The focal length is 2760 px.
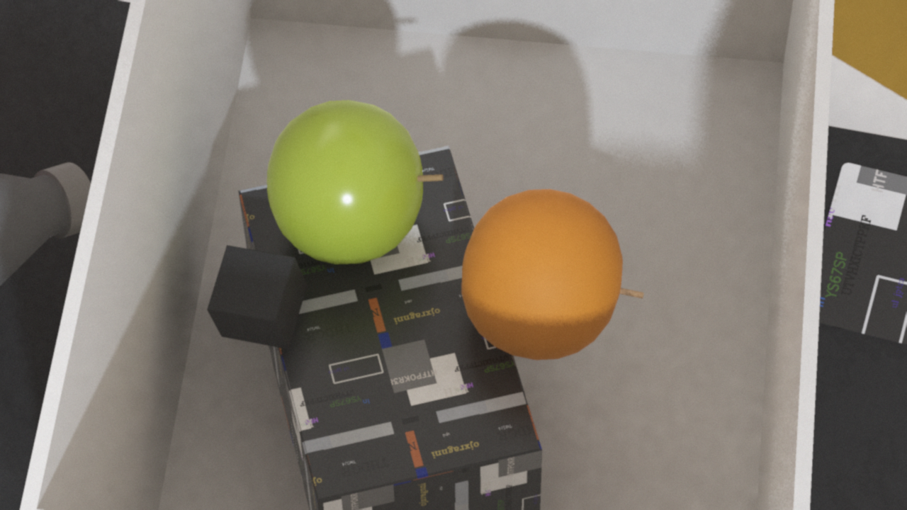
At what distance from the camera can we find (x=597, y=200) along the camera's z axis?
1236mm

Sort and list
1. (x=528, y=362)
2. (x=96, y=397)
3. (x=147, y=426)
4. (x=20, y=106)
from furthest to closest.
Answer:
(x=20, y=106)
(x=528, y=362)
(x=147, y=426)
(x=96, y=397)

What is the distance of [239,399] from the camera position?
3.882 ft

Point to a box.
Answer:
(400, 372)

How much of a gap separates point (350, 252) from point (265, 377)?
107 millimetres

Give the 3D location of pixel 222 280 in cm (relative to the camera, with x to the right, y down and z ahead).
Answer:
(-9.3, 1.0, 110.4)

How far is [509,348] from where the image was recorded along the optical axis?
42.95 inches

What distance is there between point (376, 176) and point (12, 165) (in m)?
0.234

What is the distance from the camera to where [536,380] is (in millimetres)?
1187

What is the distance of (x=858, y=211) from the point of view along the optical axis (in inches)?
48.57

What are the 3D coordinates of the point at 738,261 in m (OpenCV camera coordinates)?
(0.126, 0.003, 1.218)

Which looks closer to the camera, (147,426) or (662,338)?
(147,426)

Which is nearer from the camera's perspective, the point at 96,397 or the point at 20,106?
the point at 96,397

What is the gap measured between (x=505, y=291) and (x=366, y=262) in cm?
8.9

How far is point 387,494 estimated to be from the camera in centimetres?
109.3

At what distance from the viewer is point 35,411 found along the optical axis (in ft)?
3.887

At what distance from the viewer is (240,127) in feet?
4.131

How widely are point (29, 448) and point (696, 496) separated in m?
0.284
